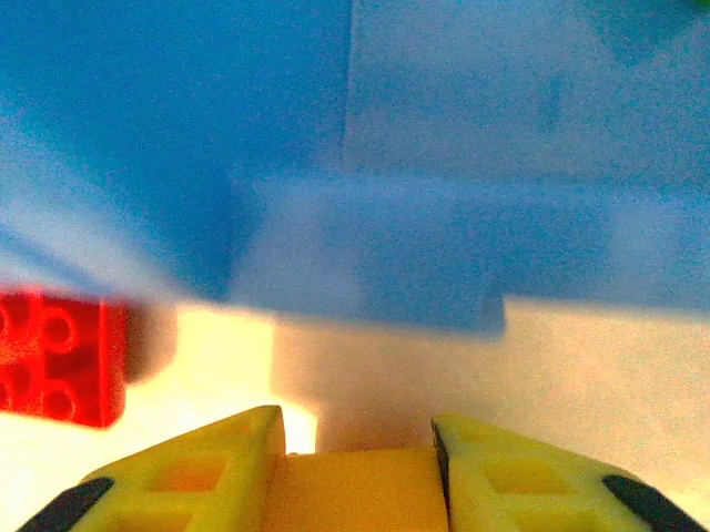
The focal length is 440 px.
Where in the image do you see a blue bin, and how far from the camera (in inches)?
466,166, 3.6 inches
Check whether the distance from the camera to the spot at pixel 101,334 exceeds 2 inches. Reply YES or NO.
YES.
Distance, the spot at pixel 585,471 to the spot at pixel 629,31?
The distance is about 3.1 inches.
